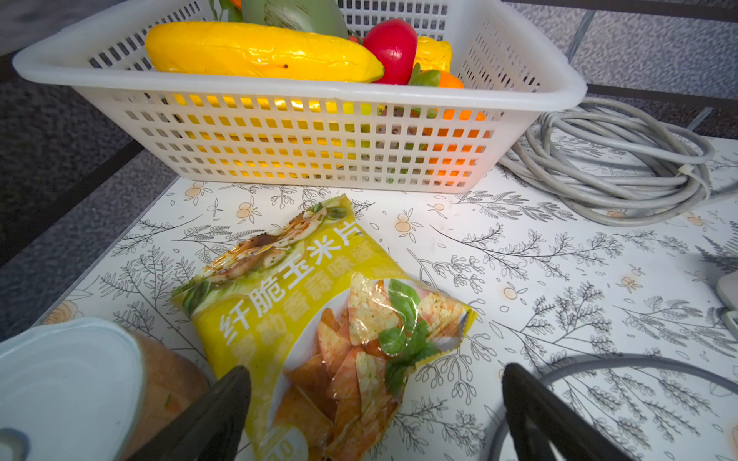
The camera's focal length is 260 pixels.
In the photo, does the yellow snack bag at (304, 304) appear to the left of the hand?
Yes.
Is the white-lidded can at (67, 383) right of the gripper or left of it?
Left.
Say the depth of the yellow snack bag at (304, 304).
About 0.132 meters.
